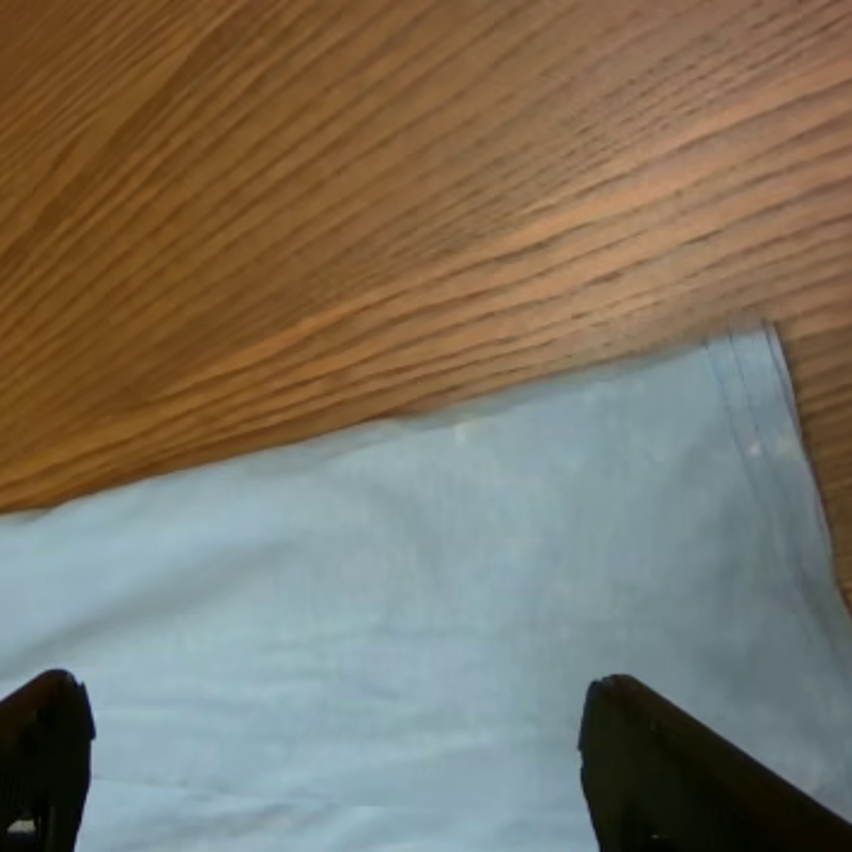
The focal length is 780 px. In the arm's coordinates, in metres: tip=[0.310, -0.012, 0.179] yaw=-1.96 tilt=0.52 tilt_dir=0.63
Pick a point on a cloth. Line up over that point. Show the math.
Cloth: at (337, 610)
Where the gripper would land: (580, 453)
Gap right in the image ≈ -0.091 m
Gap up in the image ≈ -0.072 m
Image right, in the arm's axes = (cos(yaw), sin(yaw)) = (cos(-1.96), sin(-1.96)) = (-0.379, -0.925)
Image up, in the arm's axes = (-sin(yaw), cos(yaw)) = (0.925, -0.379)
Move = gap right × image right + gap up × image up = -0.091 × (-0.379, -0.925) + (-0.072) × (0.925, -0.379) = (-0.032, 0.111) m
Goal = tip + move = (0.310, -0.012) + (-0.032, 0.111) = (0.278, 0.099) m
Length of the move = √((-0.032)² + 0.111²) = 0.116 m
Already lined up (within 0.02 m)? 0.116 ≥ 0.02, so no
